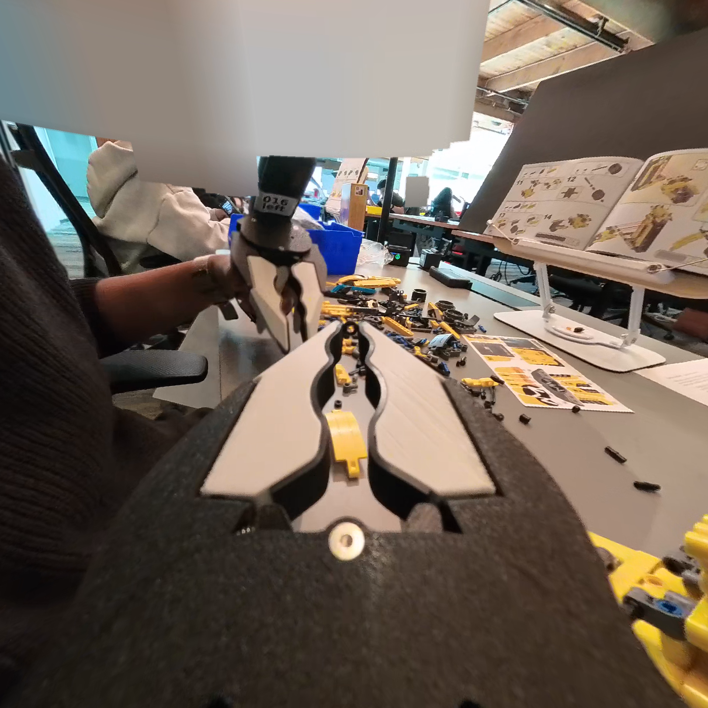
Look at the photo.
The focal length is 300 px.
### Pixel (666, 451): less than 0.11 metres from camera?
No.

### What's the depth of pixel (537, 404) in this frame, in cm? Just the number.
32

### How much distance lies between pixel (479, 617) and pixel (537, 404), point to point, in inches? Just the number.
13

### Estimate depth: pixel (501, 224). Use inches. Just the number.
21

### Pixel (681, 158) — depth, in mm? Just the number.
347

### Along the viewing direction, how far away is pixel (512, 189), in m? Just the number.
0.54

